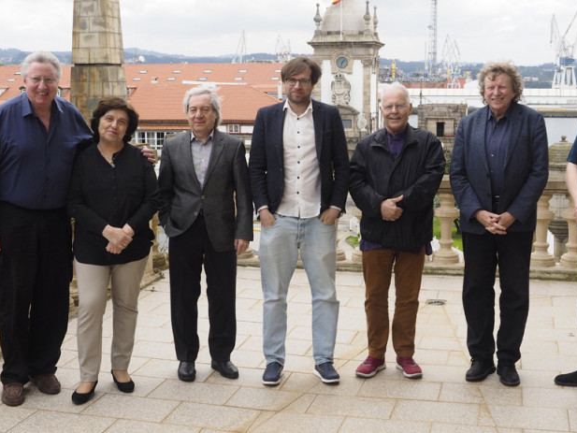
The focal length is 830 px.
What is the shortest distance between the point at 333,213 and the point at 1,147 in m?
1.79

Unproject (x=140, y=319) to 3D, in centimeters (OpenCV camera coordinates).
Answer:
(-106, 74, 595)

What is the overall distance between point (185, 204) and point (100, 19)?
12.0 metres

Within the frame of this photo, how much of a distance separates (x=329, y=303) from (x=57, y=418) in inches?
62.7

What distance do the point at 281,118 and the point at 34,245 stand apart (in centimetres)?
148

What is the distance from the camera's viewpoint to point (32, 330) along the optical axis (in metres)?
4.60

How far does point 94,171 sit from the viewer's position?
14.3 ft

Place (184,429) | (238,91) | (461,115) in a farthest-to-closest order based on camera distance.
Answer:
(461,115)
(238,91)
(184,429)

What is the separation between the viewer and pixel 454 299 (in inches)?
252

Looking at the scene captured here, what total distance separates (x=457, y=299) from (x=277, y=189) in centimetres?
242

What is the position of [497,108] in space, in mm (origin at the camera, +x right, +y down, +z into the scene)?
(1132, -581, 4436)

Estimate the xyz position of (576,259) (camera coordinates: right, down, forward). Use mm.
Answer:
(2408, 360, 6849)

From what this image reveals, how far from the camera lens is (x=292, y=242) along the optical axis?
184 inches

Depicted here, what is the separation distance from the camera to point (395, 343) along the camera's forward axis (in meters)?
4.73

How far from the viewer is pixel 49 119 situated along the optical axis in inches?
175

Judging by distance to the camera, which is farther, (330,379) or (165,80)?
(165,80)

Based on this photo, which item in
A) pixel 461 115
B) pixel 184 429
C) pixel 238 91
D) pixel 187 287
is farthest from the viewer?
pixel 461 115

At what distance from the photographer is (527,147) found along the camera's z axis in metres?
4.40

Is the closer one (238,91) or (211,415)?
(211,415)

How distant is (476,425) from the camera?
3967mm

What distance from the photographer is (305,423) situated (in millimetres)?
4073

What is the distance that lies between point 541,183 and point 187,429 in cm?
224

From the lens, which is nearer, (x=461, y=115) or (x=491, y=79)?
(x=491, y=79)
